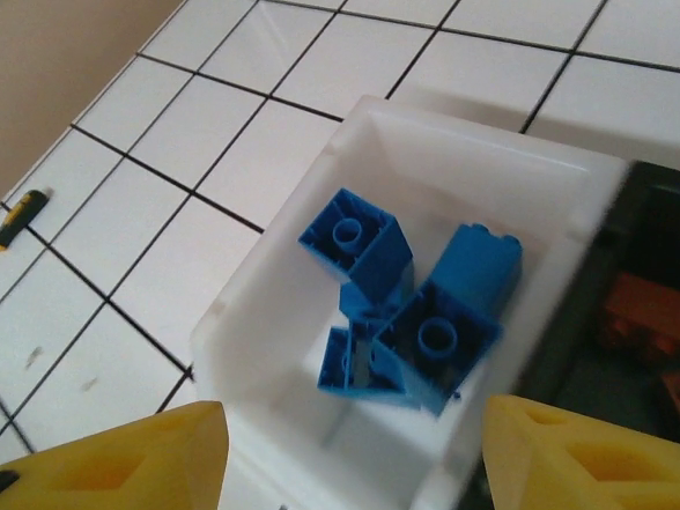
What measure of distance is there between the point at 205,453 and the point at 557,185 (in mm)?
160

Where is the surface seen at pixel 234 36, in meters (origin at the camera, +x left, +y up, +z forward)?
(0.100, 0.206, 0.429)

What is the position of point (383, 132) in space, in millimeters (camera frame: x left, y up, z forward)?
(-21, 60, 223)

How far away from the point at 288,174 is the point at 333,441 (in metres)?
0.182

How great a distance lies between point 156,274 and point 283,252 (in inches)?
6.31

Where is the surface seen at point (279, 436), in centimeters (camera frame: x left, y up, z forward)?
(2.7, -8.1, 20.2)

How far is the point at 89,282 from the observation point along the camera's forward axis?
0.346 meters

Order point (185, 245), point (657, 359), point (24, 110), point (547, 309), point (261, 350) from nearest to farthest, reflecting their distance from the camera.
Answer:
point (547, 309)
point (657, 359)
point (261, 350)
point (185, 245)
point (24, 110)

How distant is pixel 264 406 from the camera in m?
0.233

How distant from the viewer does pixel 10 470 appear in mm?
65

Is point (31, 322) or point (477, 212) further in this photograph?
point (31, 322)

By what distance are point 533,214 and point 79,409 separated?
298 mm

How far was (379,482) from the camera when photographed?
0.707 feet

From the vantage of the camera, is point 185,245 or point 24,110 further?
point 24,110

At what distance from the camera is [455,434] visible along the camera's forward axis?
0.144 meters

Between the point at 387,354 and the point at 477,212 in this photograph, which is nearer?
the point at 387,354

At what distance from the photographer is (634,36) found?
0.916 feet

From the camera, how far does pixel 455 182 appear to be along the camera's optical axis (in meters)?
0.223

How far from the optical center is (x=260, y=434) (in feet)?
0.662

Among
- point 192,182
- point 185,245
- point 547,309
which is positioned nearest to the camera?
point 547,309

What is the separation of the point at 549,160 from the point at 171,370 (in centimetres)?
24.3

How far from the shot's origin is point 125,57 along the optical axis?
48.2cm

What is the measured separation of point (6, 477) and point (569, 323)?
14.6 cm
